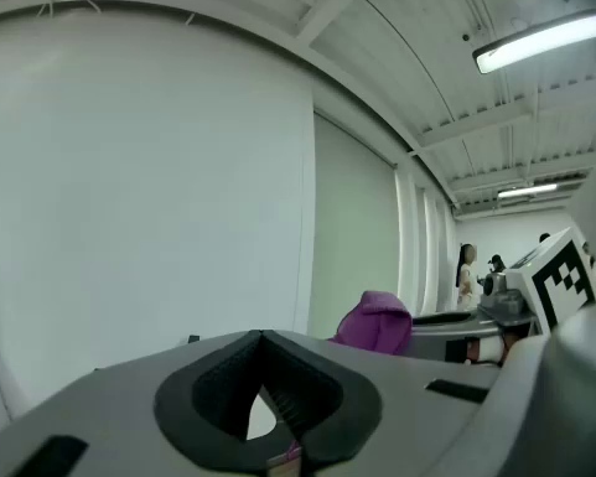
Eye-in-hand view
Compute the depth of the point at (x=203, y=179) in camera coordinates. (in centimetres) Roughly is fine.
75 centimetres.
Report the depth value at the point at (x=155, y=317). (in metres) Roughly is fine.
0.58 metres.
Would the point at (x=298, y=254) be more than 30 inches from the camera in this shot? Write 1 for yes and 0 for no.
1
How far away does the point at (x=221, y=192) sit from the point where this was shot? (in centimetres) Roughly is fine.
80 centimetres.
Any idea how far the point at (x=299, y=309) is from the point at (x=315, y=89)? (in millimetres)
1764 millimetres.
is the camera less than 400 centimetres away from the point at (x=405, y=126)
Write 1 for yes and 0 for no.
1
